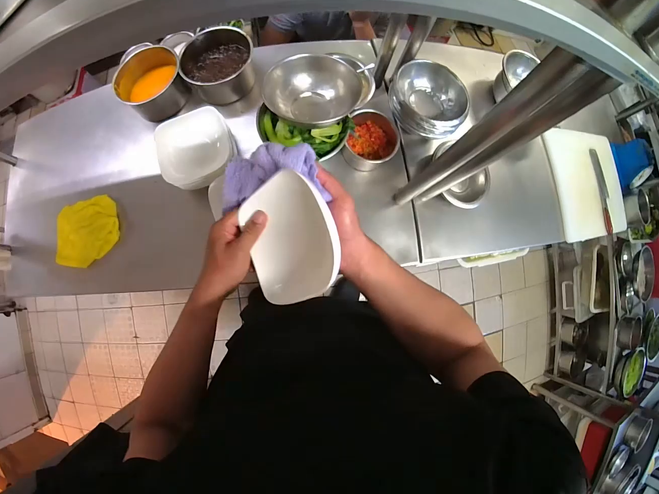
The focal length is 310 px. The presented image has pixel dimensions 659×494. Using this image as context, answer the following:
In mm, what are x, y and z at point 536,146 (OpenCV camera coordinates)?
(604, -277, 710)

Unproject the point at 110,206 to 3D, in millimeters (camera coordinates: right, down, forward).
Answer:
(-516, -100, 605)

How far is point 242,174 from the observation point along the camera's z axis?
0.408 m

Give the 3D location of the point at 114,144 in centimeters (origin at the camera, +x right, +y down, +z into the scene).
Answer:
(-53.9, -27.1, 63.0)

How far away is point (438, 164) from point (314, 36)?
0.979 meters

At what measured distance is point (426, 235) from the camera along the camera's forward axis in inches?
26.90

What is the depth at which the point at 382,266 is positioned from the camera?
1.369 ft

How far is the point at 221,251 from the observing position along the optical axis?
0.396m

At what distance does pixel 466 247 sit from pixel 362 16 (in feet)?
2.574

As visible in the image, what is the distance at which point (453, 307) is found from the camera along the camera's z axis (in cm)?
40.6

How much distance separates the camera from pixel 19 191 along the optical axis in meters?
0.557

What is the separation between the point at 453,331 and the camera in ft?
1.253

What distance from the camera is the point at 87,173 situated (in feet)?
1.990

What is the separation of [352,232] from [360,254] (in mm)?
32

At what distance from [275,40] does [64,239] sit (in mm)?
937

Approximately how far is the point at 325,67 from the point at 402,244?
405 mm

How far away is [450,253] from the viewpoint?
69.9 cm

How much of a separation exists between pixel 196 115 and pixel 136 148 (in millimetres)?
248
